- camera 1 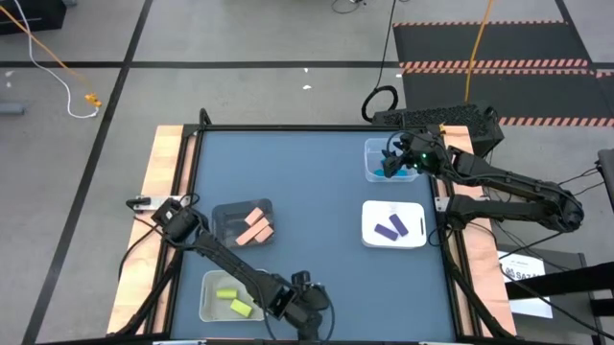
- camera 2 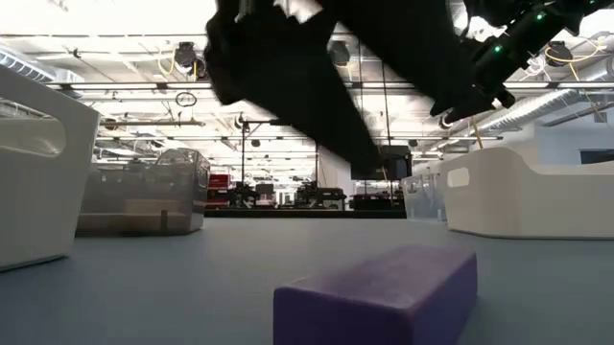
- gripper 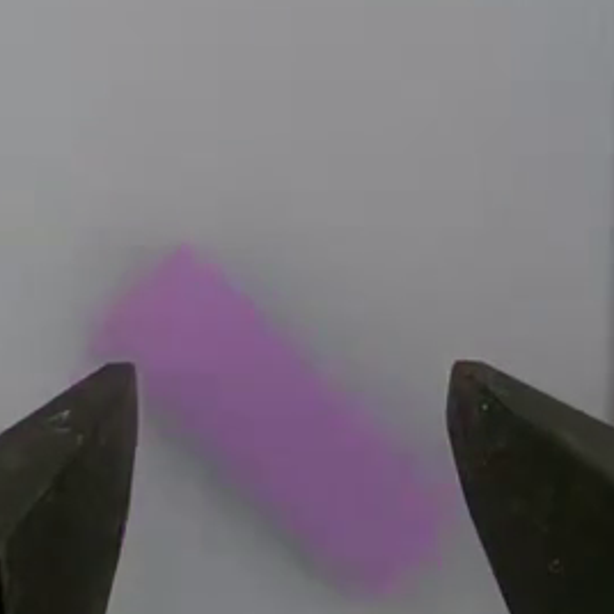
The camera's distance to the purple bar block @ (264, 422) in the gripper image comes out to 15 cm.
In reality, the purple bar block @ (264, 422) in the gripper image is 3 cm wide.
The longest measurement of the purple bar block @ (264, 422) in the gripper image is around 8 cm.
